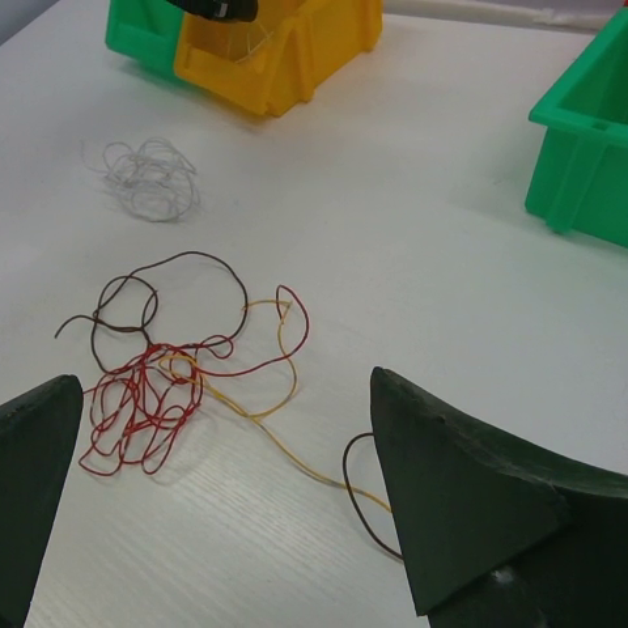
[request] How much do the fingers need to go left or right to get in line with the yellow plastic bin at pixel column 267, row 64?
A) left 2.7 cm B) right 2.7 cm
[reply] B)
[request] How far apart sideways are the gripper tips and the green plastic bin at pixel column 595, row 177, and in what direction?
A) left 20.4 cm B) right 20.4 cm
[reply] B)
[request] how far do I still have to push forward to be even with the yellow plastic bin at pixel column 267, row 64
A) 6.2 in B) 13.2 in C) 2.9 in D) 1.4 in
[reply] B)
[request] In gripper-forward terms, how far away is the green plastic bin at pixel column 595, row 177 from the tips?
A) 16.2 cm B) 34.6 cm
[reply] A)
